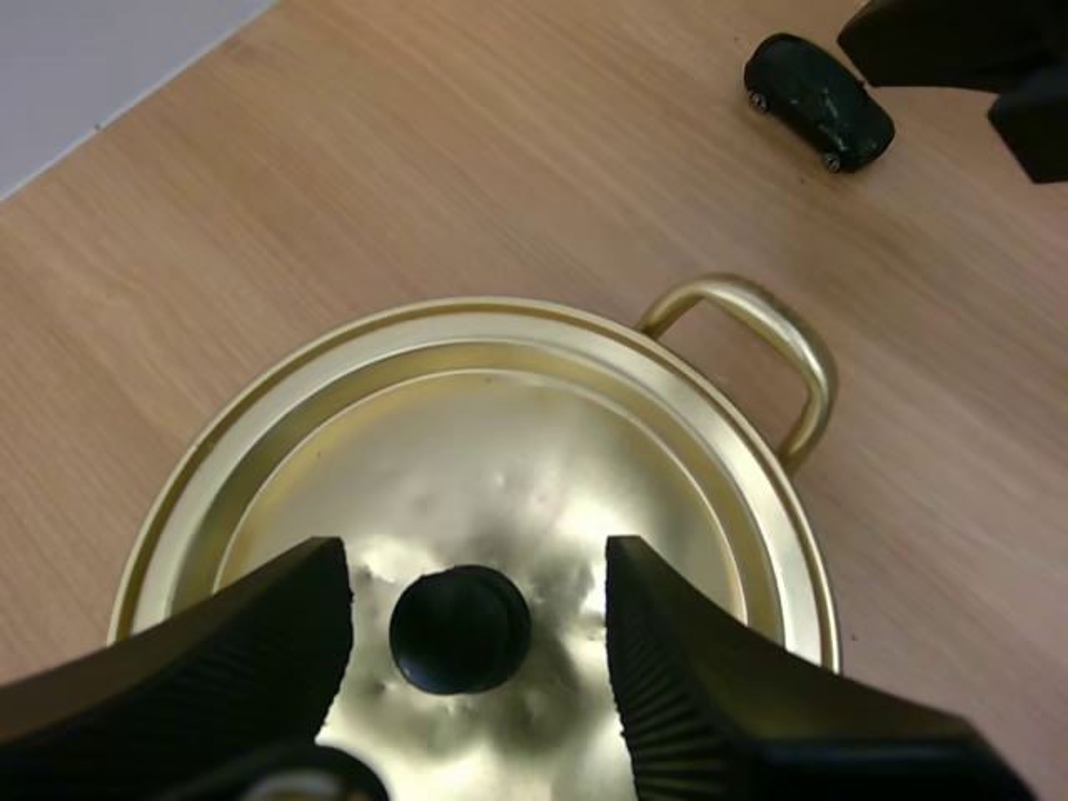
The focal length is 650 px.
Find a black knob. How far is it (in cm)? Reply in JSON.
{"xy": [459, 628], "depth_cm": 12.8}
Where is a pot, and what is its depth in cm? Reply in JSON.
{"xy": [501, 451], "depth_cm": 16.6}
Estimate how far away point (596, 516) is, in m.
0.16
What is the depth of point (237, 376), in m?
0.25
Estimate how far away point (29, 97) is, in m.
0.27
